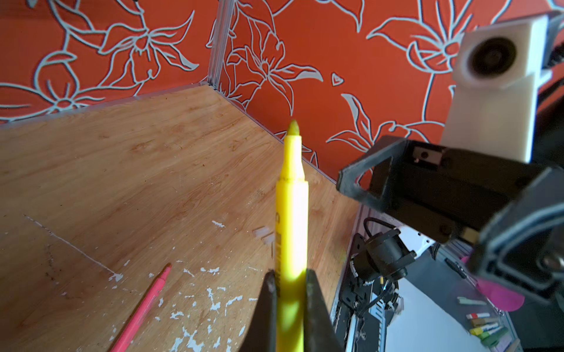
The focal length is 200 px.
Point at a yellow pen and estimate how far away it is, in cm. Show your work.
Pixel: (292, 187)
Endpoints: (275, 236), (307, 236)
Apparent span = 307 - 275 = 32 px
True span ≈ 1.4 cm
Depth = focal length · true span / apparent span = 200 · 1.4 / 32 = 8.8 cm
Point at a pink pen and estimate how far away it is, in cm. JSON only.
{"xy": [124, 341], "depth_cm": 26.4}
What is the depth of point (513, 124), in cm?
12.3
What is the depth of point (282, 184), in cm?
8.6
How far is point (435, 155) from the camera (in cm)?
15.8
